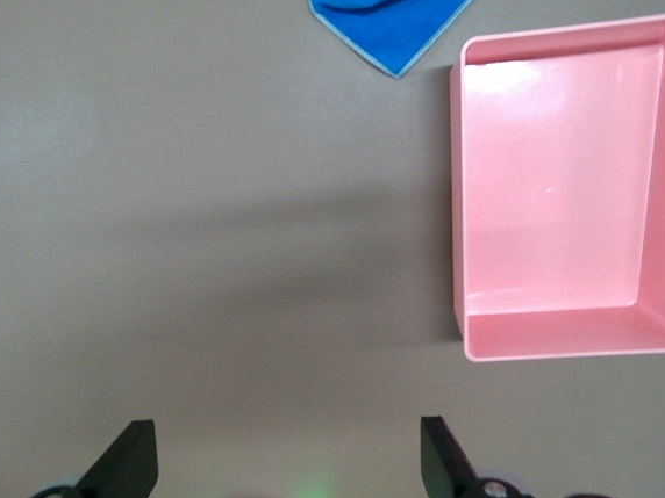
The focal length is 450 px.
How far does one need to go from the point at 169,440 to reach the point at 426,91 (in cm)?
59.6

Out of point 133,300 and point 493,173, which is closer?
point 493,173

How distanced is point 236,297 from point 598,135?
18.57 inches

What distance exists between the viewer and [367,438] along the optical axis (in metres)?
0.63

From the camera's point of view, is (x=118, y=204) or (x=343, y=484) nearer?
(x=118, y=204)

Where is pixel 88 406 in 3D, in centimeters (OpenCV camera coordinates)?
(-36.1, 23.4, 64.6)

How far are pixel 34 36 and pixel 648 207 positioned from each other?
74.4cm

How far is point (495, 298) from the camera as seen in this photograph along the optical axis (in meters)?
0.57

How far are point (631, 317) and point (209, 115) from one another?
0.55m

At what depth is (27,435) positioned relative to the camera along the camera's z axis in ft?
2.18

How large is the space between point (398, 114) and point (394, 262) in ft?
0.58

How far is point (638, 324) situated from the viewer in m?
0.52

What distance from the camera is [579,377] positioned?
589 millimetres

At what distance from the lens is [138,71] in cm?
52.5

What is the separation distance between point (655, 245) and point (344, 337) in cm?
38.1

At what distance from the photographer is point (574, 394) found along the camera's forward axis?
59.5cm

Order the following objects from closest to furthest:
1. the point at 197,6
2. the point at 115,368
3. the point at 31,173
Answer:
the point at 197,6 → the point at 31,173 → the point at 115,368

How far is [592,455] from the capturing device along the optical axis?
0.62 meters

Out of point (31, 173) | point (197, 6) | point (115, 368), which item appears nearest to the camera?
point (197, 6)

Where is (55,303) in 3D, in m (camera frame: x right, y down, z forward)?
(-0.384, 0.076, 0.606)

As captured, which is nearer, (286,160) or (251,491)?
(286,160)

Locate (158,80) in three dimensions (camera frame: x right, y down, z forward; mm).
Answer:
(-205, -198, 526)

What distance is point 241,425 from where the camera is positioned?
63.8 cm
